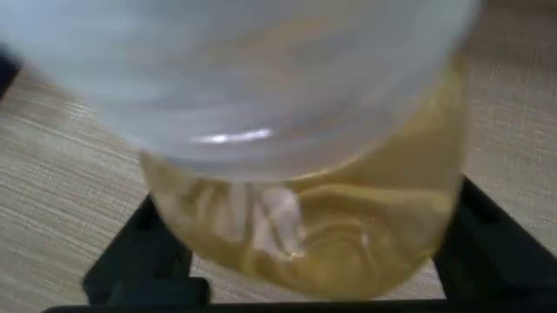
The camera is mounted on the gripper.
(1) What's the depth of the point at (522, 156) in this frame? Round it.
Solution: Seen from the camera, the point at (522, 156) lies at a depth of 18 centimetres.
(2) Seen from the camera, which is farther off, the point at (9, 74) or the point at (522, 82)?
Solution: In this photo, of the point at (9, 74) and the point at (522, 82), the more distant one is the point at (9, 74).
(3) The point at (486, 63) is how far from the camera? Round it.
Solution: From the lens, the point at (486, 63) is about 20 centimetres away.
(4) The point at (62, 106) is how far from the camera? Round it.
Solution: From the lens, the point at (62, 106) is about 24 centimetres away.
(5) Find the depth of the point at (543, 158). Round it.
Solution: The z-distance from the camera to the point at (543, 158) is 17 centimetres.
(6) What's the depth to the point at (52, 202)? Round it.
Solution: Looking through the camera, the point at (52, 202) is about 21 centimetres away.
